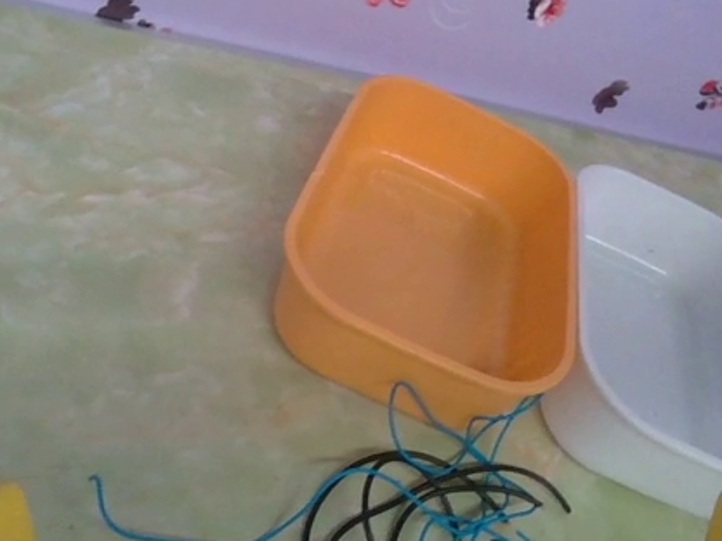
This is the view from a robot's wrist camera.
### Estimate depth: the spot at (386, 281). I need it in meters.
about 0.43 m

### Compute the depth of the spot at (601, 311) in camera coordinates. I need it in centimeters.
about 49 cm

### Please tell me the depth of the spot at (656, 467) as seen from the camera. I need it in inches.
about 14 in

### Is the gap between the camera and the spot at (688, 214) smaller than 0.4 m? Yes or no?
no

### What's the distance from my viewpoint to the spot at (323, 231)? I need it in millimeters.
about 437 mm

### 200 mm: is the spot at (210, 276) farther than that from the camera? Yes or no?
yes

